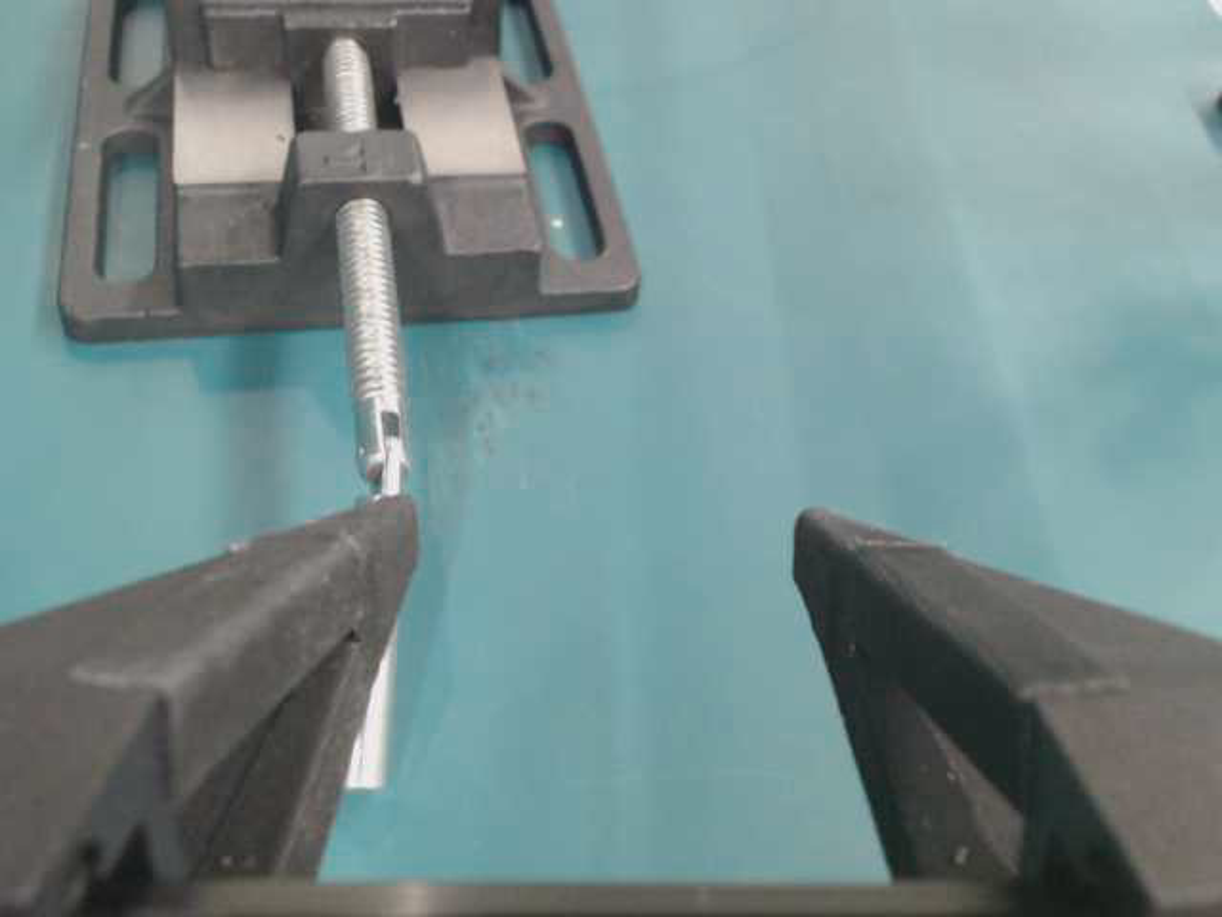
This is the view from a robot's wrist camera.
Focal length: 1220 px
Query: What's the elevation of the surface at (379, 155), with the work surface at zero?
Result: About 5 centimetres.
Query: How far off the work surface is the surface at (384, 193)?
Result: About 5 centimetres.
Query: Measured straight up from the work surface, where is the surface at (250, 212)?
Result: About 3 centimetres.
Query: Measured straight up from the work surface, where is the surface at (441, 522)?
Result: About 0 centimetres.
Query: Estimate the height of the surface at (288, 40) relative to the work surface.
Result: About 4 centimetres.
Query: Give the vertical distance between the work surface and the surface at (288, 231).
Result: About 4 centimetres.
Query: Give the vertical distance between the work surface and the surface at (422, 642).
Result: About 0 centimetres.
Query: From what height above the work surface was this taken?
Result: About 27 centimetres.
